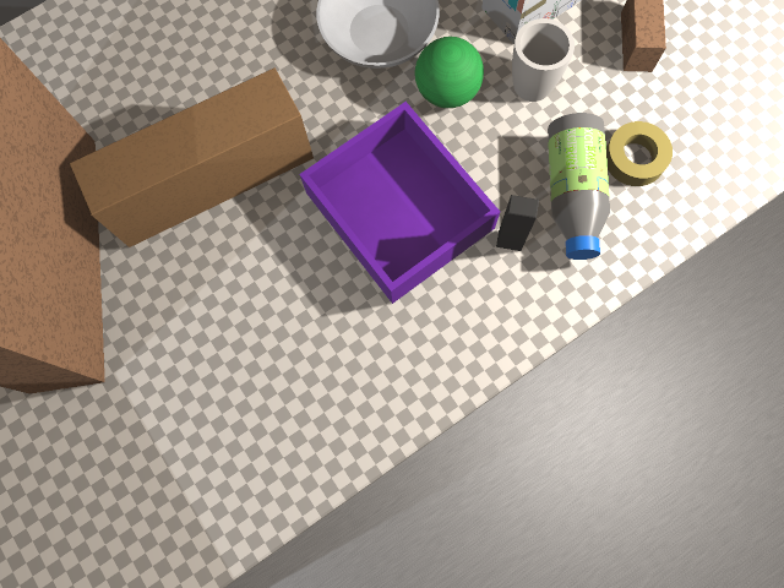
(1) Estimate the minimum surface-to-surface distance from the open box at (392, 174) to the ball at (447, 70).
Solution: 2.2cm
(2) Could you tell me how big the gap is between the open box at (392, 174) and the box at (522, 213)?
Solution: 0.4cm
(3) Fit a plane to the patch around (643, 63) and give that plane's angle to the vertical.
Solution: 0 deg
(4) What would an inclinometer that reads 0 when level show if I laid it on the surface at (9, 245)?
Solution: 90 deg
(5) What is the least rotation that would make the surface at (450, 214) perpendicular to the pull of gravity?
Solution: 0 deg
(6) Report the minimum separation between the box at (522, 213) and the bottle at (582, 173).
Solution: 2.5cm
